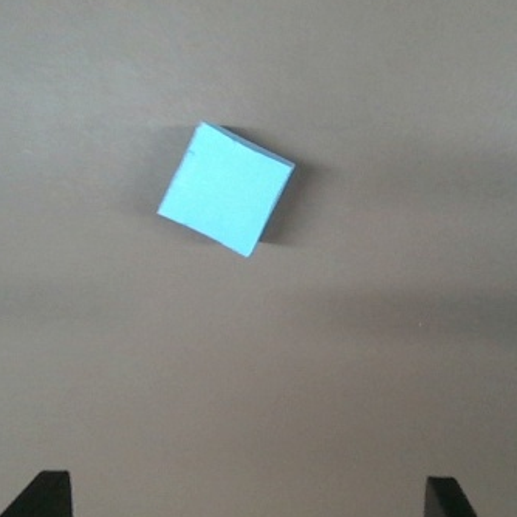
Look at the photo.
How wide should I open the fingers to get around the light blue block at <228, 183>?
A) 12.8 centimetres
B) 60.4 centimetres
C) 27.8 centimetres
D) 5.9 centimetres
D)
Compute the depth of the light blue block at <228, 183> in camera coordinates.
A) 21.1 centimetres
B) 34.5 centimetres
B)
